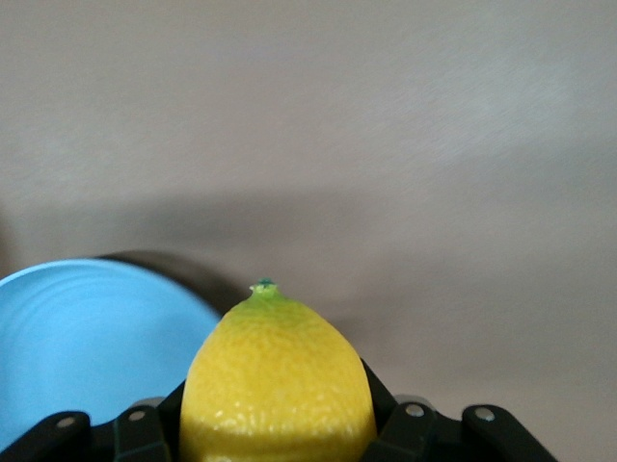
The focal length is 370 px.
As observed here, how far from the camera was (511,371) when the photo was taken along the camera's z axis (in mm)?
223

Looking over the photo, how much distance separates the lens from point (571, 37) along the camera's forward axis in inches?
7.48

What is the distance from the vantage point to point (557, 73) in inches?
7.61

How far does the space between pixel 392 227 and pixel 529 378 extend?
0.125 metres

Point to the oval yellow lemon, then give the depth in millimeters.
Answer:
(279, 379), 98 millimeters

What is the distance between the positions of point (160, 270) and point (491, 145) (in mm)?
203

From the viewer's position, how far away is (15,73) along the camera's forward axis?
210 millimetres

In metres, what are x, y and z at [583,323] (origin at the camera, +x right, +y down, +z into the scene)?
(0.159, 0.053, 0.215)

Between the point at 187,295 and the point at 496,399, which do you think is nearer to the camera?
the point at 187,295

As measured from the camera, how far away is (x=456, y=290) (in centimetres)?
21.6

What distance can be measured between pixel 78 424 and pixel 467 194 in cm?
19.8

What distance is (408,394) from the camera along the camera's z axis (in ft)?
0.750

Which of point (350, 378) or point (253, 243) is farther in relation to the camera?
point (253, 243)

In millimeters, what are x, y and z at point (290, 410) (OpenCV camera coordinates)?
(-5, 45, 94)

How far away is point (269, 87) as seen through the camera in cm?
20.3

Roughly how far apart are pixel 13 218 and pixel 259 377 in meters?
0.215

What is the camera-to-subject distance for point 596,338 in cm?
21.6

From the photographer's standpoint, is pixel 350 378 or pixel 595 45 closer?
pixel 350 378
